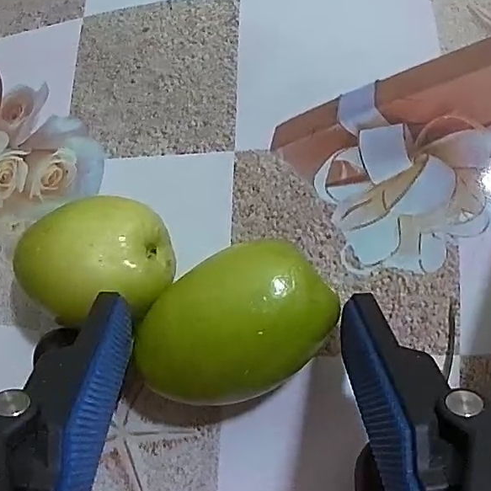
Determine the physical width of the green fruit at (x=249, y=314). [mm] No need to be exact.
35
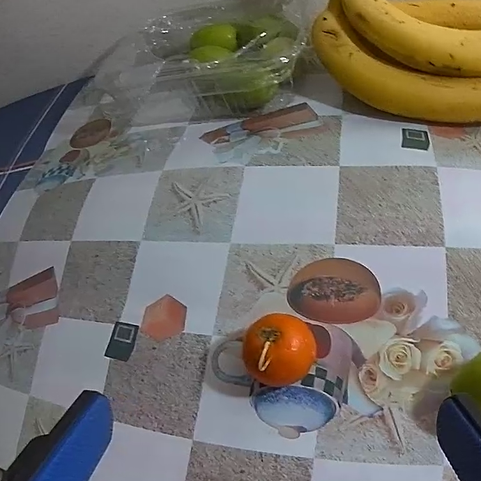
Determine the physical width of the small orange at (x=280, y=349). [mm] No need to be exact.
36
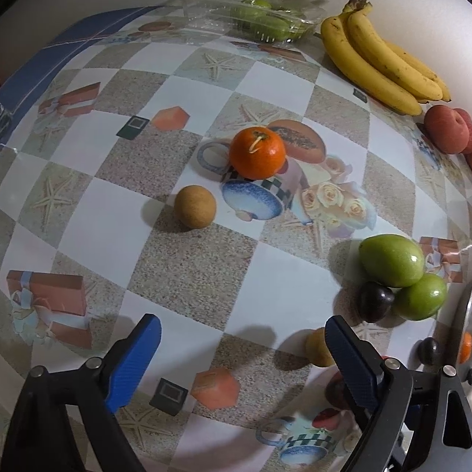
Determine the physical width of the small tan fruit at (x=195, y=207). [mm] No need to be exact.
24
